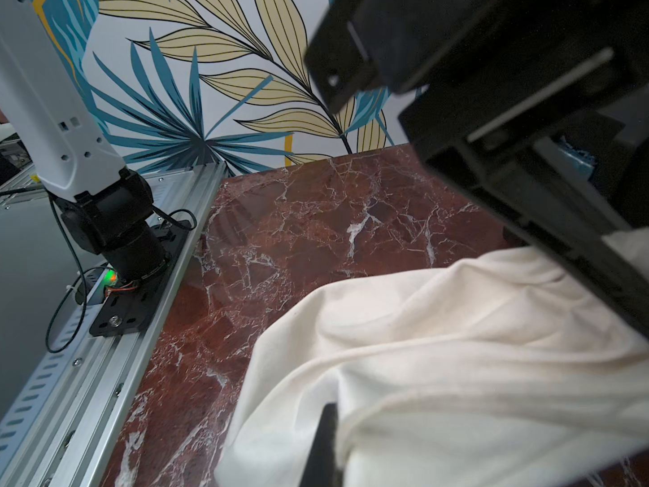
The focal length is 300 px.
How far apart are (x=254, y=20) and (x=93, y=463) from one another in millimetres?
603

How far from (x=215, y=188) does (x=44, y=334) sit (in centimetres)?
32.0

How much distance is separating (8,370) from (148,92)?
469mm

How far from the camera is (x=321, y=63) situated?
0.066 metres

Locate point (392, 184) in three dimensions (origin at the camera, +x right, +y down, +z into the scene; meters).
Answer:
(0.116, -0.093, 0.503)

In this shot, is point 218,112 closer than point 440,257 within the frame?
No

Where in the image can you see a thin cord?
(357, 425)

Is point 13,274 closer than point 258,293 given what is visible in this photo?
No

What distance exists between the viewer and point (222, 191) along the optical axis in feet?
1.950

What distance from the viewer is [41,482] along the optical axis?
278 mm

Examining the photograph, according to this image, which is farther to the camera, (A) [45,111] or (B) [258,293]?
(B) [258,293]

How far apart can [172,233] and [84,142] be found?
0.199 m

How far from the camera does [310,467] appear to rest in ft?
0.224

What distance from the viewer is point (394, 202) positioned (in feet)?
1.523

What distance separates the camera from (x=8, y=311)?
454 millimetres

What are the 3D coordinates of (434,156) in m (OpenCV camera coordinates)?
(0.029, -0.021, 0.079)

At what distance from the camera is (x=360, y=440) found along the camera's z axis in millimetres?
76

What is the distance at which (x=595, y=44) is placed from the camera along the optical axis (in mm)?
48
